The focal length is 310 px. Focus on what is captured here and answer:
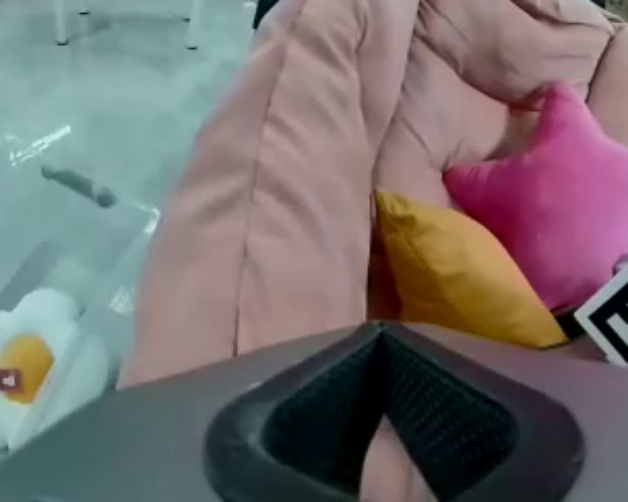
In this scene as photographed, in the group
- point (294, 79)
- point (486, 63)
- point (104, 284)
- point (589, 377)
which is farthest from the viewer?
point (104, 284)

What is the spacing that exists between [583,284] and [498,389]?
340 mm

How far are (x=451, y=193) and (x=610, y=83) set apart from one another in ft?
1.157

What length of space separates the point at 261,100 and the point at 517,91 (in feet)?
1.331

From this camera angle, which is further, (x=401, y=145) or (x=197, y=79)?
(x=197, y=79)

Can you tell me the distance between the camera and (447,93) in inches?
14.16

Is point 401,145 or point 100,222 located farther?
point 100,222

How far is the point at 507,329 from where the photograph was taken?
23.8 cm

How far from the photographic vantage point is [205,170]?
0.581 ft

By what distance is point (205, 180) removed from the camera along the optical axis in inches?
6.90

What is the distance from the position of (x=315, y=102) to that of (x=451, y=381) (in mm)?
200

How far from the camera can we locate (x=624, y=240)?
0.256 meters

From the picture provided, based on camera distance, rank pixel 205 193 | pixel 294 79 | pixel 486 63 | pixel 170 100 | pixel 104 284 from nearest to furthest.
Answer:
1. pixel 205 193
2. pixel 294 79
3. pixel 486 63
4. pixel 104 284
5. pixel 170 100

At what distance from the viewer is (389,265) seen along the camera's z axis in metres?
0.296

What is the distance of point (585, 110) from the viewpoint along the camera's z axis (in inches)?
11.50

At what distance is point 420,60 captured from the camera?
33.7cm

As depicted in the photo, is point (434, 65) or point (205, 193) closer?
point (205, 193)

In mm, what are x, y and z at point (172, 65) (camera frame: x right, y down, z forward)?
(-729, -853, 1312)

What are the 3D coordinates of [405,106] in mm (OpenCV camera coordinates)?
(115, -183, 355)

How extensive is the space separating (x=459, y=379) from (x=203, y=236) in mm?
137

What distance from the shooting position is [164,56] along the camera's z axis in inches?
52.47

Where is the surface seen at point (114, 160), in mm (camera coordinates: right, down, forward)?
(-646, -254, 917)

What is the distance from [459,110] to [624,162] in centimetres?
23.3
